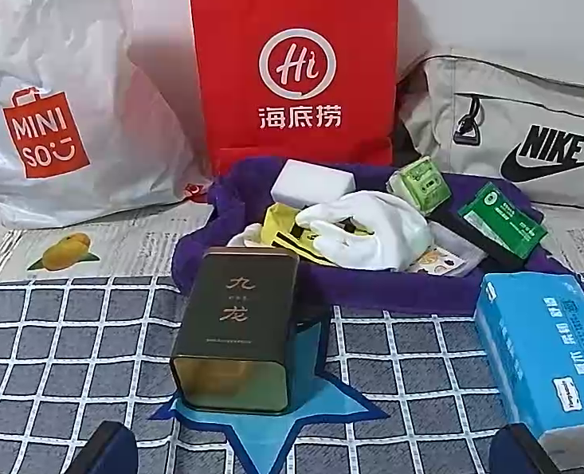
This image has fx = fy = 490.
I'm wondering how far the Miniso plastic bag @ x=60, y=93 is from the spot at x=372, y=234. ~338 mm.
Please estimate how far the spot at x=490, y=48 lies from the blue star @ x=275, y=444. ~620 mm.
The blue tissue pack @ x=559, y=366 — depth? ~289 mm.
